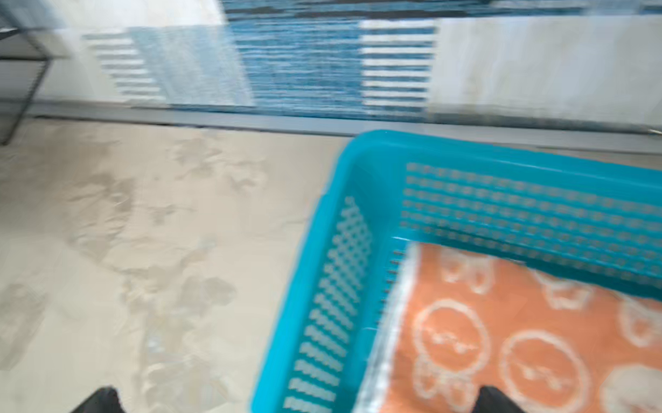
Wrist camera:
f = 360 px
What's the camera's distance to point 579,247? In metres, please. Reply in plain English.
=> Seen from the camera, point 579,247 lies at a depth of 0.297 metres.
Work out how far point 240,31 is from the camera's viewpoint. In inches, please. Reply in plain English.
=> Along the camera's viewing axis, point 240,31 is 14.9 inches out.
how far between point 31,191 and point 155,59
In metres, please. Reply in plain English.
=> The real-world distance between point 31,191 and point 155,59 is approximately 0.230 metres.
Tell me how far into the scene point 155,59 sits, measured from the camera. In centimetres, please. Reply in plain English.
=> Seen from the camera, point 155,59 lies at a depth of 42.9 centimetres.
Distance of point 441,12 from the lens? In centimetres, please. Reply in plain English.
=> The camera is separated from point 441,12 by 32.9 centimetres.
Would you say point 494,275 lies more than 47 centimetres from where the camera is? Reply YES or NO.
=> NO
